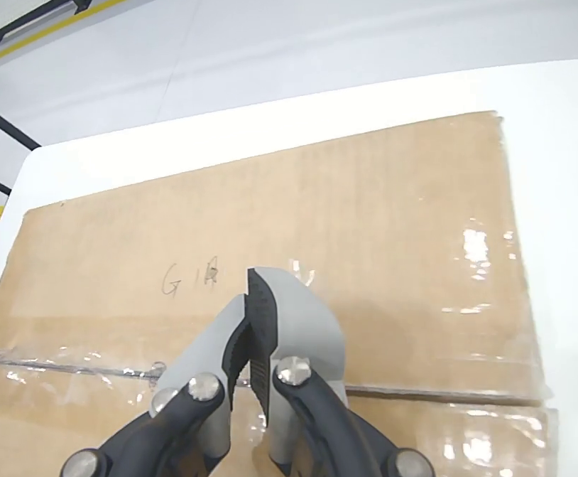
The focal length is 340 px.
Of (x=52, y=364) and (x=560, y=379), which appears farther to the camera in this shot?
(x=560, y=379)

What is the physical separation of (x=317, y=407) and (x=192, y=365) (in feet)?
0.120

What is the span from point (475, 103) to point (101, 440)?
0.400 metres

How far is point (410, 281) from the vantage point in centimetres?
13.8

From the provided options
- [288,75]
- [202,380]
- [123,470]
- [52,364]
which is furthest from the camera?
[288,75]

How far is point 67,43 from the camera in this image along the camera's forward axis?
2322 millimetres

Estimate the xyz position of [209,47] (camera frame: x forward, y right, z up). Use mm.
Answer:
(1699, -386, 893)

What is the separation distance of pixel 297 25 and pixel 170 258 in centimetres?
163.2

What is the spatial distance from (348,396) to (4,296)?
0.246 meters

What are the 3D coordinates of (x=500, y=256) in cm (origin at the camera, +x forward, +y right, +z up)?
(13.1, 7.8, -0.8)

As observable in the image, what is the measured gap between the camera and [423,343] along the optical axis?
0.126 metres

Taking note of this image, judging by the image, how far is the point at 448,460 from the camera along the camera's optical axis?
107mm

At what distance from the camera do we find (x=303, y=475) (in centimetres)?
7.6

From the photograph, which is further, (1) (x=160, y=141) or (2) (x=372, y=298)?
(1) (x=160, y=141)

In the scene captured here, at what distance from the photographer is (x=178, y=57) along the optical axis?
1.760 metres

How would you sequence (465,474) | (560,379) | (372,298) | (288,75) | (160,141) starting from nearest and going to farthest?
(465,474) → (372,298) → (560,379) → (160,141) → (288,75)

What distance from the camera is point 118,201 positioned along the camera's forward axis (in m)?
0.221

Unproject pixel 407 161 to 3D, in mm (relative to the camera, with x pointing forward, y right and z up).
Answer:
(163, 53, 33)

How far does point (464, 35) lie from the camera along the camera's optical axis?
4.022ft

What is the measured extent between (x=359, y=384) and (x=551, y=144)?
299 mm

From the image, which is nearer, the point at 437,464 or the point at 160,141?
the point at 437,464

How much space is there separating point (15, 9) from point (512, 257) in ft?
12.207

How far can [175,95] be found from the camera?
1631mm
